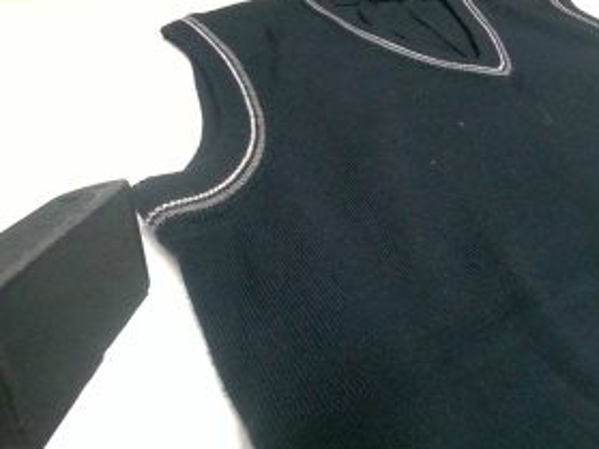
Please report the distance between the lens and the surface at (84, 112). (Unit: inches)

around 10 in

Next: depth of the surface at (125, 71) minus depth of the surface at (305, 233). (Unit: inches)

around 4 in

Give me the depth of the surface at (157, 35). (Unit: inches)

around 13 in

How far is the surface at (101, 20) from where the picture was taken? (Unit: inches)

around 13 in

Based on this photo, what's the distance between the surface at (329, 443) and the surface at (91, 334)? (Unit: inches)

around 3 in

Say the depth of the surface at (329, 443). (Unit: inches)

around 5 in

What's the camera's distance to the surface at (91, 334)? (Unit: inches)

around 3 in

